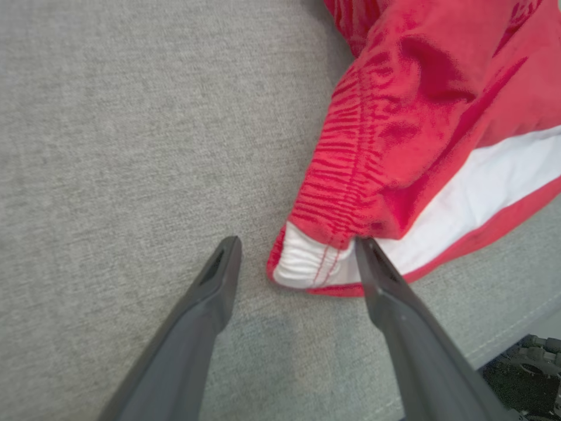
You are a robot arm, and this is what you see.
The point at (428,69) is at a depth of 10 centimeters.
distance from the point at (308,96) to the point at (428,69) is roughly 6 centimeters
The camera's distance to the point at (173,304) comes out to 11 centimeters.
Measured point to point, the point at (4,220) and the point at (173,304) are 6 centimeters apart.
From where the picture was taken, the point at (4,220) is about 10 centimeters away.
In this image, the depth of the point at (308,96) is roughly 15 centimeters.
